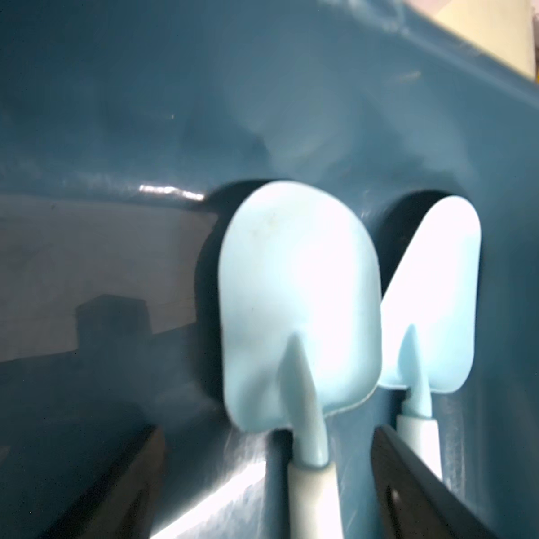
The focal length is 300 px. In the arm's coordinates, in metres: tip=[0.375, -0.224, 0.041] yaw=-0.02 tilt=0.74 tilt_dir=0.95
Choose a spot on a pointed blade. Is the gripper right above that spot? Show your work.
Pointed blade: at (437, 299)
Going straight down, the gripper lands at: (252, 427)
Gap right in the picture ≈ 0.101 m
Gap up in the picture ≈ 0.042 m
Picture right, in the arm's axes = (cos(yaw), sin(yaw)) = (cos(-0.02), sin(-0.02)) = (1.000, -0.020)
Picture up, in the arm's axes = (-sin(yaw), cos(yaw)) = (0.020, 1.000)
Move = gap right × picture right + gap up × picture up = 0.101 × (1.000, -0.020) + 0.042 × (0.020, 1.000) = (0.102, 0.040) m
Target = tip + move = (0.375, -0.224) + (0.102, 0.040) = (0.477, -0.184) m
Distance to move = √(0.102² + 0.040²) = 0.110 m
Lined up (within 0.02 m)? 0.110 ≥ 0.02, so no
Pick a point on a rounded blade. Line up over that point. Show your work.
Rounded blade: at (296, 299)
Going straight down, the gripper lands at: (252, 427)
Gap right in the picture ≈ 0.020 m
Gap up in the picture ≈ 0.041 m
Picture right, in the arm's axes = (cos(yaw), sin(yaw)) = (cos(-0.02), sin(-0.02)) = (1.000, -0.020)
Picture up, in the arm's axes = (-sin(yaw), cos(yaw)) = (0.020, 1.000)
Move = gap right × picture right + gap up × picture up = 0.020 × (1.000, -0.020) + 0.041 × (0.020, 1.000) = (0.021, 0.041) m
Target = tip + move = (0.375, -0.224) + (0.021, 0.041) = (0.396, -0.183) m
Distance to move = √(0.021² + 0.041²) = 0.046 m
Lined up already (within 0.02 m)? 0.046 ≥ 0.02, so no
